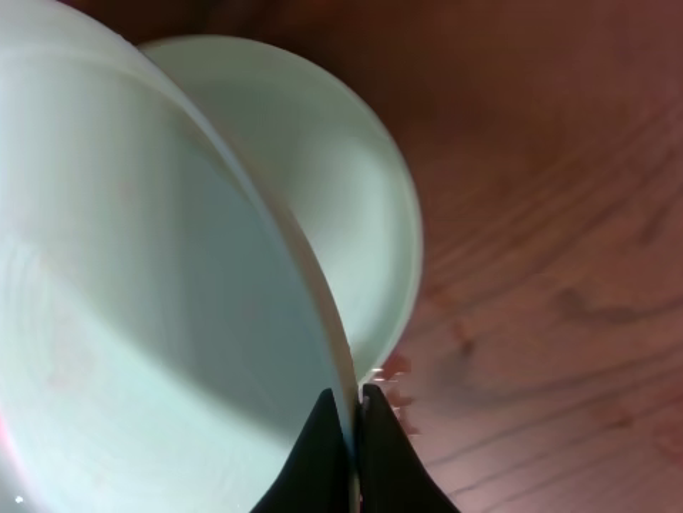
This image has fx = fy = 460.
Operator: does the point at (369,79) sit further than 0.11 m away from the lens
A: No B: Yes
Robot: B
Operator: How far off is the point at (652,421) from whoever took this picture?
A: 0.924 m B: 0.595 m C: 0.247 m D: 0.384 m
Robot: C
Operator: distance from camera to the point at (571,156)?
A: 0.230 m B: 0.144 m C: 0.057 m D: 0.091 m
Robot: A
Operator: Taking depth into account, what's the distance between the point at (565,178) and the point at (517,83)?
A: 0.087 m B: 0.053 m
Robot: B
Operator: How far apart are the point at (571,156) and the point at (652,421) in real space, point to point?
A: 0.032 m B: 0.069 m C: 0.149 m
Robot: C
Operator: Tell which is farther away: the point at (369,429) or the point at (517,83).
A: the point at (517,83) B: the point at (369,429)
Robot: A
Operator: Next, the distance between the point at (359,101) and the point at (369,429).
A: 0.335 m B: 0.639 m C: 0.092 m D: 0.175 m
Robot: D
